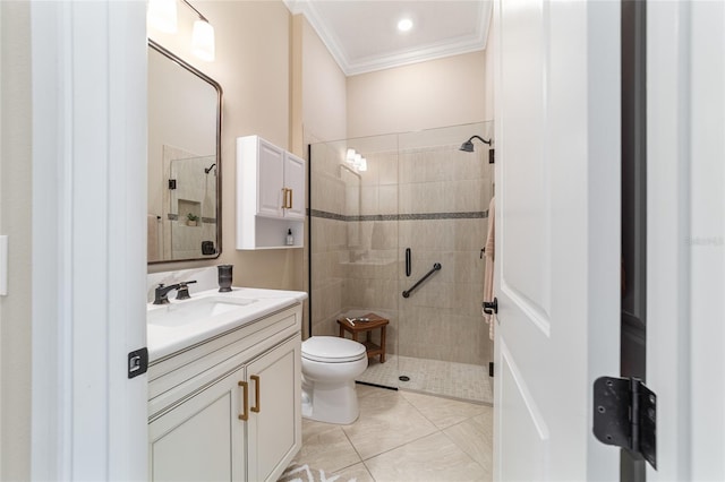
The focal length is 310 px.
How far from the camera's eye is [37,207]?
54 cm

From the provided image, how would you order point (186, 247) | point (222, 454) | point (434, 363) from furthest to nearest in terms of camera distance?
point (434, 363), point (186, 247), point (222, 454)

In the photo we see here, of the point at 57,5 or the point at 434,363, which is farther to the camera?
the point at 434,363

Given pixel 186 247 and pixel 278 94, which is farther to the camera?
pixel 278 94

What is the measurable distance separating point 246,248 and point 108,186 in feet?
4.00

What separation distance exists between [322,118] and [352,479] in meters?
2.59

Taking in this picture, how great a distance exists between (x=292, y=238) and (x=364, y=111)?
1740 mm

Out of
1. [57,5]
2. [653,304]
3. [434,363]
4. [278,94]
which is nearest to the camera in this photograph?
[653,304]

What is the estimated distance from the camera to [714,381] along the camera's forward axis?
0.28 m

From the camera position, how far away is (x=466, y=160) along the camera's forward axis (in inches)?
107

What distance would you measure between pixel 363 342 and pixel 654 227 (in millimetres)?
2737

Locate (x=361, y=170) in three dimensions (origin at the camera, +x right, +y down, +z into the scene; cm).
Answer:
(-1, -70, 301)

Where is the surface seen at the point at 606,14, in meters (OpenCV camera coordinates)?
(0.31, -0.29, 0.39)

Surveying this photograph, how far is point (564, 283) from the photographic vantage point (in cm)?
47

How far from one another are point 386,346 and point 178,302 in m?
2.03

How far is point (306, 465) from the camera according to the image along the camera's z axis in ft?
5.00

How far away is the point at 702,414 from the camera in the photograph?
0.29 metres

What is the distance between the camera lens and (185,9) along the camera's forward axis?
144 centimetres

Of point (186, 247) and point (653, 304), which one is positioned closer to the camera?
point (653, 304)

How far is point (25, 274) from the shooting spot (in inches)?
20.9

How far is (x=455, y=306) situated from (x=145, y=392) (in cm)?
251

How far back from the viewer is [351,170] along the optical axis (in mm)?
2992

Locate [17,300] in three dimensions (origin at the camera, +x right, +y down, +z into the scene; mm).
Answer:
(-593, 102, 525)
